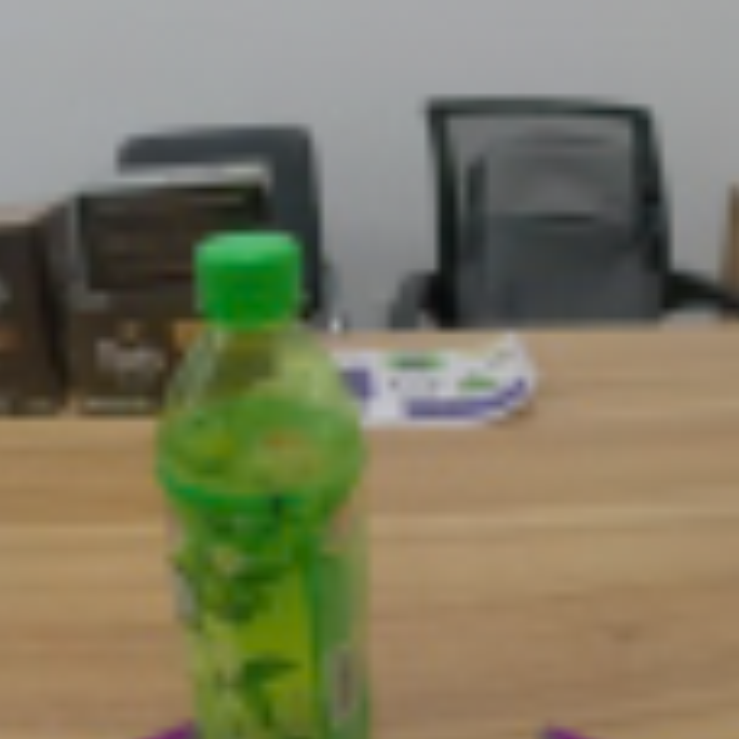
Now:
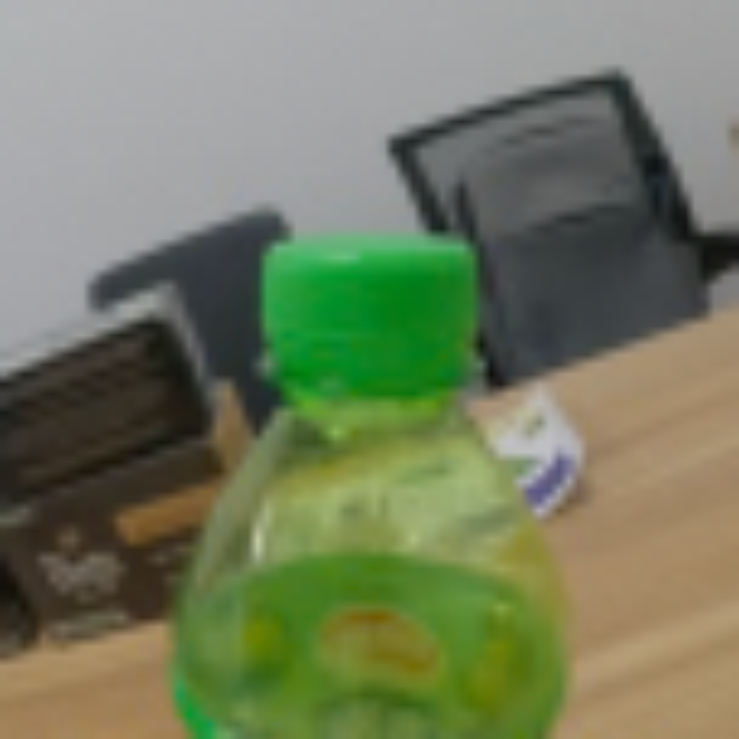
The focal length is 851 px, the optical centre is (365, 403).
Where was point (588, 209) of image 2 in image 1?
[582, 215]
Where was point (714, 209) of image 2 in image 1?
[689, 252]
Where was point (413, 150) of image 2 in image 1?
[446, 119]
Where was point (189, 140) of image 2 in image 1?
[248, 44]
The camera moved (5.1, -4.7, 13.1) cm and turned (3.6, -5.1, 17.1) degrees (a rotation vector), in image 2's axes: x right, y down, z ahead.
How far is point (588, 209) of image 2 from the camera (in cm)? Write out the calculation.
Same point in image 1: (582, 215)
Lens distortion: too large to triangulate
Estimated depth ≈ 114.0 cm
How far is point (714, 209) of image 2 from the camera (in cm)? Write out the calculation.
Same point in image 1: (689, 252)
Lens distortion: too large to triangulate
Estimated depth ≈ 164.2 cm
